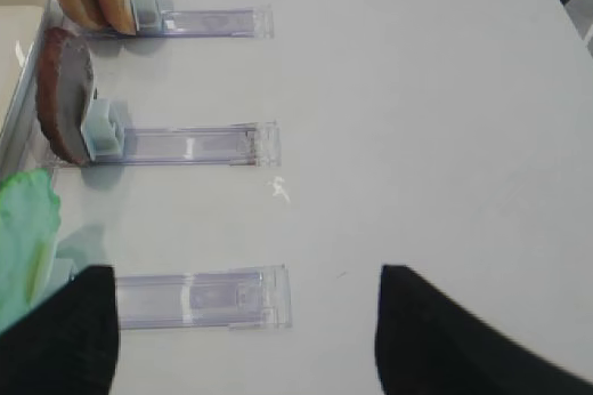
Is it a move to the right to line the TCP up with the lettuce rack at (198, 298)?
Nope
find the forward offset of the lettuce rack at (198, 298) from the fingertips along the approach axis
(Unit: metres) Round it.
Around 0.19 metres
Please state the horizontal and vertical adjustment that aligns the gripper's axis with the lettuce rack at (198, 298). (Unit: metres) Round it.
Left: 0.03 metres, down: 0.13 metres
